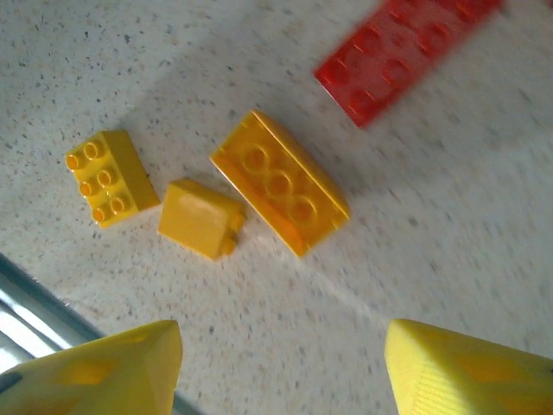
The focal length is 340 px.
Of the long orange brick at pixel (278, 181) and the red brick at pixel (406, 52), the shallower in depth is the red brick.
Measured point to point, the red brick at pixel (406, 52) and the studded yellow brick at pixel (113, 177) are 15cm apart.
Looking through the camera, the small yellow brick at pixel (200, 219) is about 18cm away.
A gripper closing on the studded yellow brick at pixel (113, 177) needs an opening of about 4cm.
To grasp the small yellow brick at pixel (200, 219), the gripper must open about 4cm.
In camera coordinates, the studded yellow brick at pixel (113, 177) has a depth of 18cm.
